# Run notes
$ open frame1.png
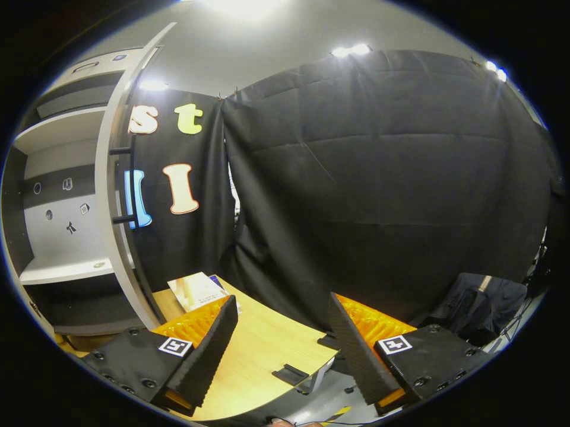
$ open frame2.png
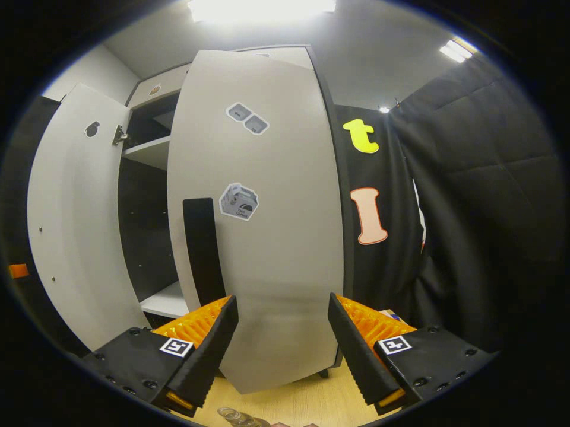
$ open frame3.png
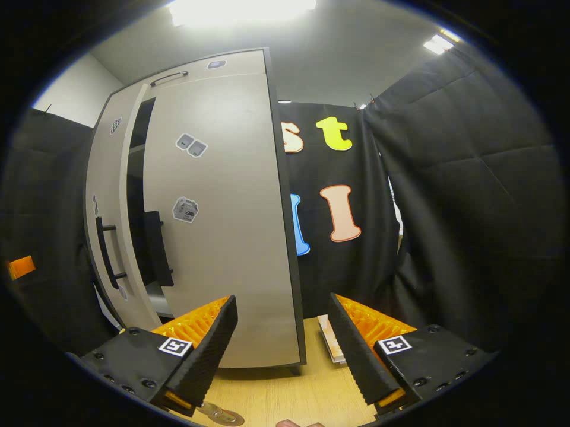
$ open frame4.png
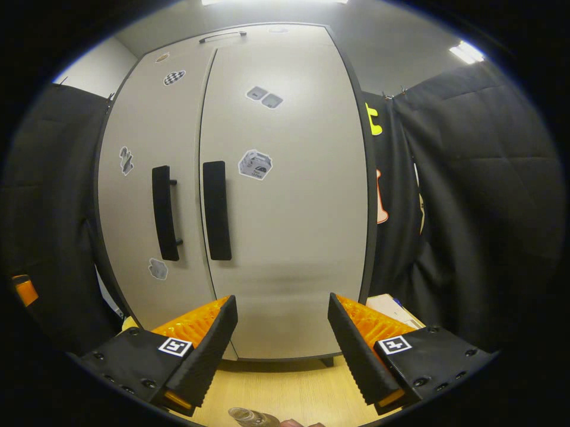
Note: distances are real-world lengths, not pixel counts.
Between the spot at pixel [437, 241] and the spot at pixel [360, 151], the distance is 85.1 cm.
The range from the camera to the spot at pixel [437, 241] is 72.8 cm.
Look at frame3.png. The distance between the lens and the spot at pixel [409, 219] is 79.6 cm.
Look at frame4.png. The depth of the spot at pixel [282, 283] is 27.5 cm.
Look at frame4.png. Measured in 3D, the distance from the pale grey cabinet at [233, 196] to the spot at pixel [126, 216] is 19.9 cm.
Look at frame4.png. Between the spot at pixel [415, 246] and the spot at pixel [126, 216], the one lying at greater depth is the spot at pixel [415, 246].
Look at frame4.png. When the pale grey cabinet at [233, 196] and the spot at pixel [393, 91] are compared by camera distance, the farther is the spot at pixel [393, 91].
